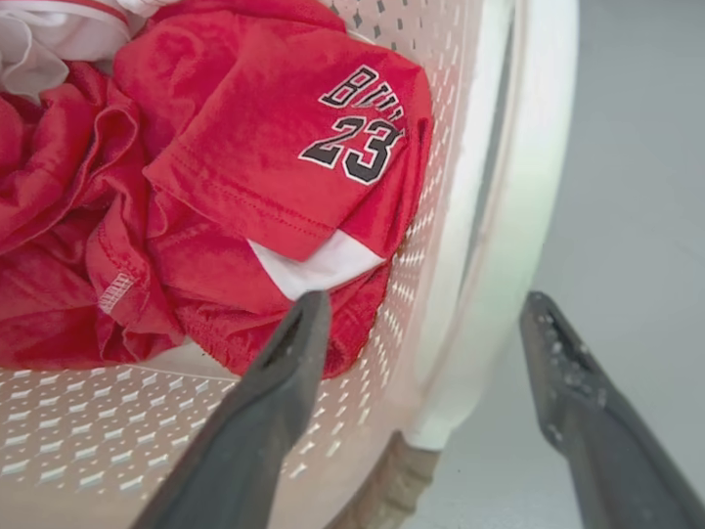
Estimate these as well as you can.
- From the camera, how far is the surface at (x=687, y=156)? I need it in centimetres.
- about 25.4 centimetres
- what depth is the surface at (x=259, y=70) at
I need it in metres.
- about 0.223 metres
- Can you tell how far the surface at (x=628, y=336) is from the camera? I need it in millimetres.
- about 254 millimetres
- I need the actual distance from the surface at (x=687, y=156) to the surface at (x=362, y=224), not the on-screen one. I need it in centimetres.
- about 19.7 centimetres
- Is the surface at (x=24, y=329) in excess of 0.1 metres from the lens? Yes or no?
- yes
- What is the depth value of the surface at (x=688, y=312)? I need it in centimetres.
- about 25.1 centimetres
